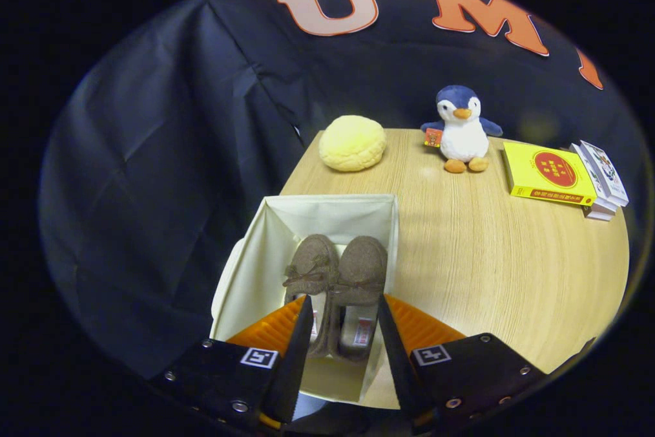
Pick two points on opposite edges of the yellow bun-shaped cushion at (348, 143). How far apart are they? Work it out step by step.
Physical size ≈ 16.1 cm
Edge pixels: (318, 143), (387, 143)
Size in pixels = 387 − 318 = 69 px
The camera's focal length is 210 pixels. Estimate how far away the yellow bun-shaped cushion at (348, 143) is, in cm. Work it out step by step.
Depth = focal length × physical size ÷ size in pixels = 210 × 16.1 ÷ 69 = 49.0 cm
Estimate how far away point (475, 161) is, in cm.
41.4
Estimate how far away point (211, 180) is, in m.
0.661
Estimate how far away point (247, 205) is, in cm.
84.6
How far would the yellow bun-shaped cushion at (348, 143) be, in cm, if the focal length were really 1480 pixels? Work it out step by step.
Depth = focal length × physical size ÷ size in pixels = 1480 × 16.1 ÷ 69 = 345.3 cm
